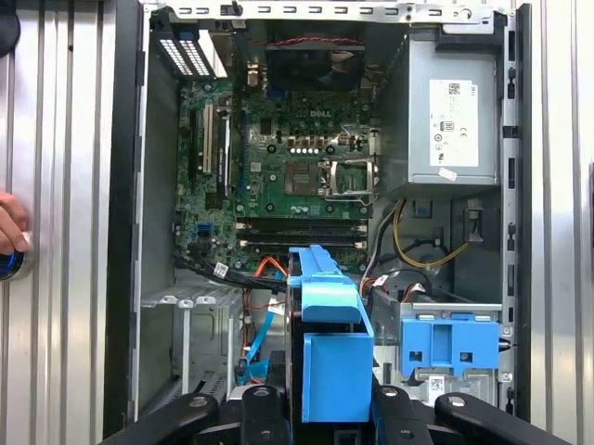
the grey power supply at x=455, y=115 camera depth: 32.6 cm
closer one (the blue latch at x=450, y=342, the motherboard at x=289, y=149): The blue latch
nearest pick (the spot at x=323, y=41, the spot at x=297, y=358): The spot at x=297, y=358
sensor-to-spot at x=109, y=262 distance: 31.0 cm
